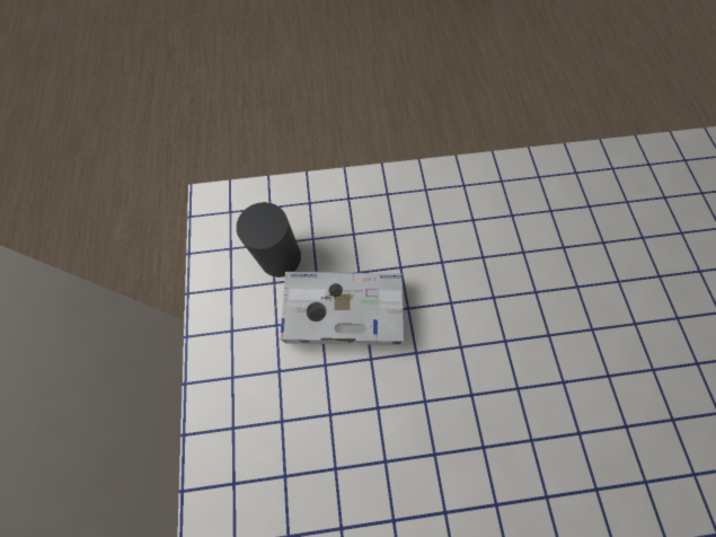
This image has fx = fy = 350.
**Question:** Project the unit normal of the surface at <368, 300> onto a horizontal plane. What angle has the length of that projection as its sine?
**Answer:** about 0°

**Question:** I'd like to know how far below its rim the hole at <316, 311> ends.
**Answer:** about 3.0 centimeters

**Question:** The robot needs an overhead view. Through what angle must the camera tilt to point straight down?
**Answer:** about 19°

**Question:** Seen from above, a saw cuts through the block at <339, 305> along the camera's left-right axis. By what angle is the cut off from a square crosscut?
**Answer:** about 90°

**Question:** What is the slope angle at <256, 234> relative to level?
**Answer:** about 0°

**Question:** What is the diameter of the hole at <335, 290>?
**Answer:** about 1.5 centimeters

